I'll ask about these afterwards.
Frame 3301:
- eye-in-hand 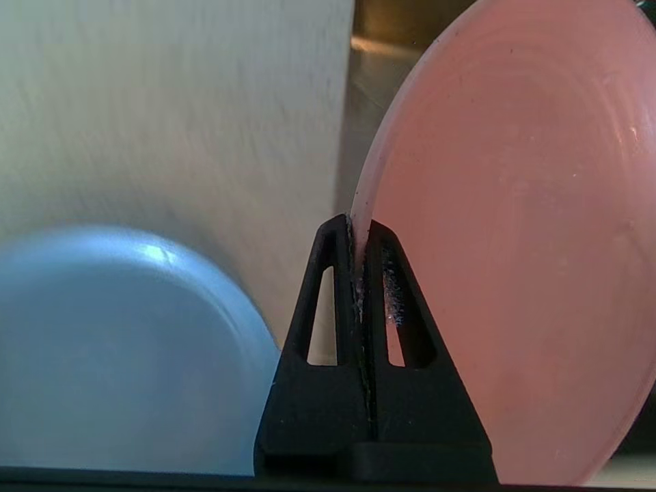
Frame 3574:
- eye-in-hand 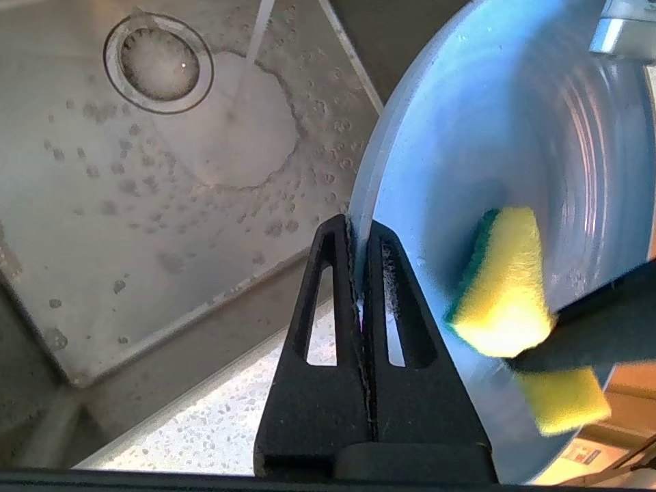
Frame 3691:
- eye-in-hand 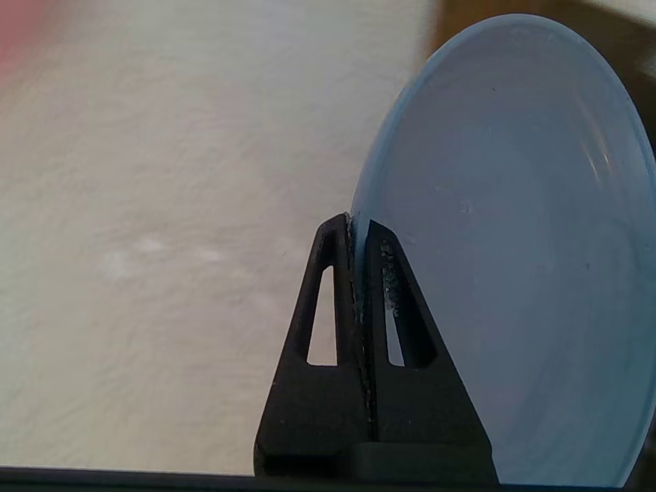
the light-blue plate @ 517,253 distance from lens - 19.4 cm
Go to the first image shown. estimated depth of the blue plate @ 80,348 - 25.0 cm
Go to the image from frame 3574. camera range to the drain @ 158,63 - 47.4 cm
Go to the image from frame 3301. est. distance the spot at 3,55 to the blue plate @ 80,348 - 16.5 cm
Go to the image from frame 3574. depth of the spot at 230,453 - 26.3 cm
